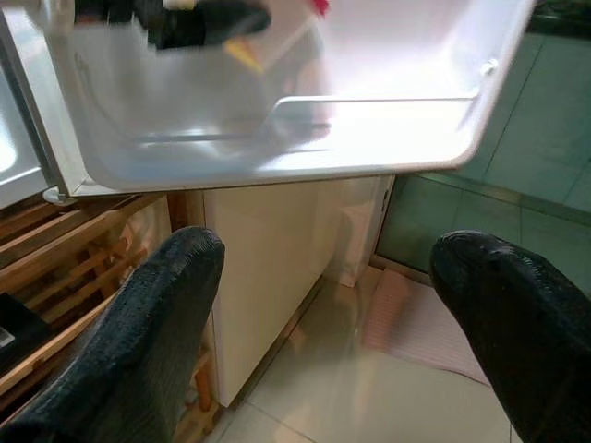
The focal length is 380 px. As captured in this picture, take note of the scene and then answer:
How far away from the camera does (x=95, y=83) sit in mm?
249

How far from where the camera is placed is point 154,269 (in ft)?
0.23

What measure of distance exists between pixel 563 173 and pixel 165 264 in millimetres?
1275

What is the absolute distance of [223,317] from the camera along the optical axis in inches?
24.06

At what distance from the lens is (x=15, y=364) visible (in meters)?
0.38

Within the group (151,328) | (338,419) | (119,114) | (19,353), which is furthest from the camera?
(338,419)

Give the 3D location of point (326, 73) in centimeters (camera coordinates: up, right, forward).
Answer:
(11.1, 2.3, 28.7)

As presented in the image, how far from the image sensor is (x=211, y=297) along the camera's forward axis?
0.10 m

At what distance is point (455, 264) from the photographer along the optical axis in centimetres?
8.8

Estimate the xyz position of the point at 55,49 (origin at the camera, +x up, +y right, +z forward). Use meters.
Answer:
(0.097, -0.137, 0.213)

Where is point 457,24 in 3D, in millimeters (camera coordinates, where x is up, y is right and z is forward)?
(144, 120, 276)

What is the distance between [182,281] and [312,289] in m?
0.98

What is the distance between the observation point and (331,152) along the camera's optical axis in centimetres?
29.3

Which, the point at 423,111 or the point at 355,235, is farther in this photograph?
the point at 355,235

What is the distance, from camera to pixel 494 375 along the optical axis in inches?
3.25

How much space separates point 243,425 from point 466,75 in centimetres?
81.5

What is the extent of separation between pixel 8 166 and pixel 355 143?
0.941 ft

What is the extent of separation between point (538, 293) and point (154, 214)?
0.43 meters

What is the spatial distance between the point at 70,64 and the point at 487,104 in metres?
0.28

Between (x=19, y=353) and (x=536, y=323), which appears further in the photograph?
(x=19, y=353)

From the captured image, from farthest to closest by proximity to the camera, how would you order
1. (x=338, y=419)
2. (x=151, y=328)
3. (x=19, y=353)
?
(x=338, y=419) > (x=19, y=353) > (x=151, y=328)

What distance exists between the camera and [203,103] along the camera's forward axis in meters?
0.28

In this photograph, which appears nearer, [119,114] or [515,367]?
[515,367]
